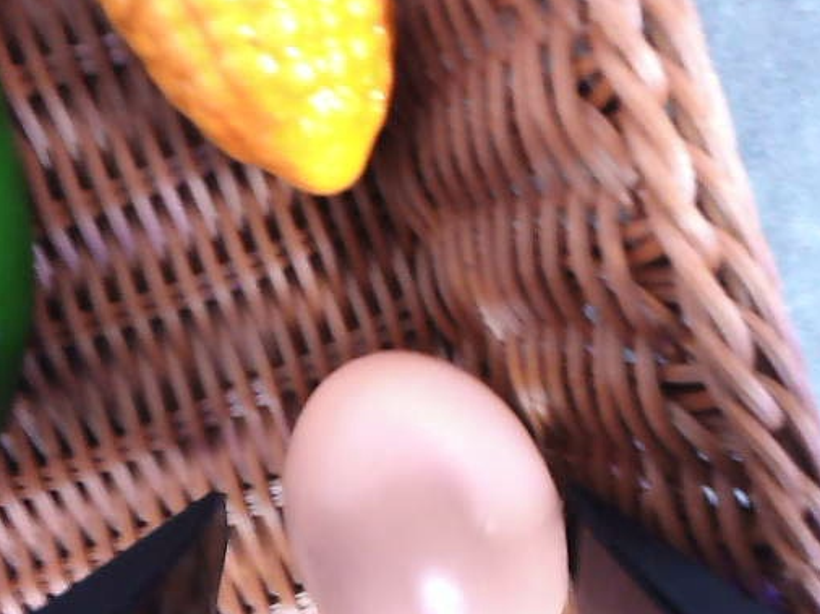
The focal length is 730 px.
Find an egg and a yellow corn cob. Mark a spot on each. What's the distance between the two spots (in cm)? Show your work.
Egg: pixel (427, 533), depth ≈ 10.7 cm
Yellow corn cob: pixel (264, 39), depth ≈ 9.9 cm
Difference in the image plane ≈ 7.2 cm
Depth difference = 10.7 - 9.9 = 0.8 cm
Total distance = √(difference in the image plane² + depth difference²) = √(7.2² + 0.8²) = 7.2 cm
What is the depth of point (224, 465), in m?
0.147
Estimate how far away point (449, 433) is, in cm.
10.9
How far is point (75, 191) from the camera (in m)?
0.135
